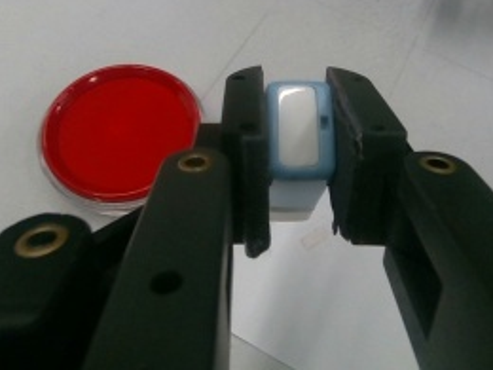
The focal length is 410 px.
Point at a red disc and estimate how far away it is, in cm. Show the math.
Pixel: (122, 118)
Opposite edges: (65, 187), (166, 73)
Size in pixels = sqrt((166 - 65)^2 + (187 - 73)^2) = 152 px
Actual size: about 7.4 cm
Depth = focal length * actual size / size in pixels = 410 * 7.4 / 152 = 20.0 cm
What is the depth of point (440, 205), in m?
0.068
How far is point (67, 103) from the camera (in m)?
0.202
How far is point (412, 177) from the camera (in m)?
0.076
